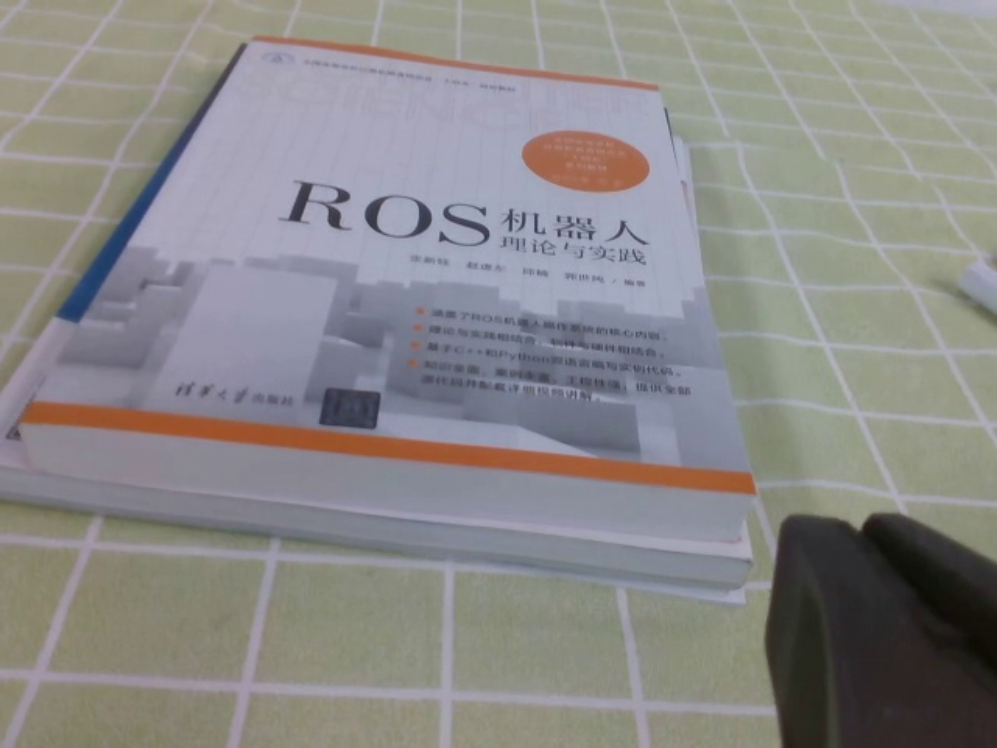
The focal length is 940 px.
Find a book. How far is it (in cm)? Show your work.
Location: (399, 292)
Endpoints: (95, 260), (717, 341)
Size in the image = sqrt((717 - 95)^2 + (341 - 260)^2) = 627 px
Physical size: about 21.1 cm
Distance = focal length * physical size / size in the image = 940 * 21.1 / 627 = 31.6 cm
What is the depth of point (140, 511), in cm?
27.7
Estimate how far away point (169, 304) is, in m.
0.301
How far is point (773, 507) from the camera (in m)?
0.295
